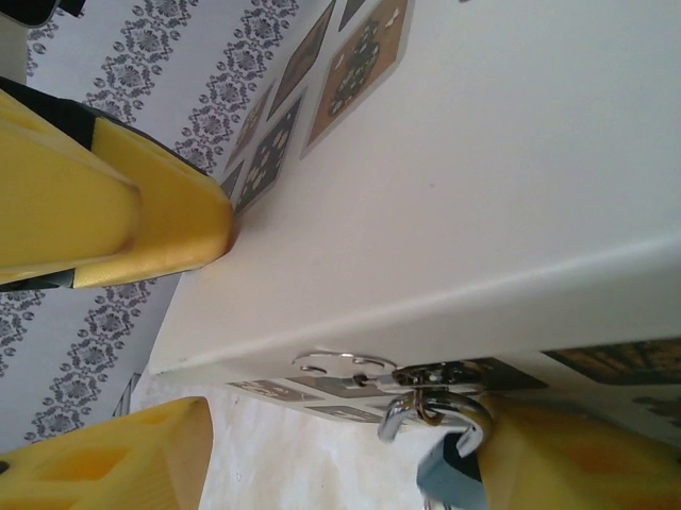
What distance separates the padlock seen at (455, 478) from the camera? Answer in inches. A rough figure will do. 4 in
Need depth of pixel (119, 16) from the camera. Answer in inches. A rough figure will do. 24 in
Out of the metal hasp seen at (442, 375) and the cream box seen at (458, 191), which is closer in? the cream box
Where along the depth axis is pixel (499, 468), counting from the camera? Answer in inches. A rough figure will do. 3 in
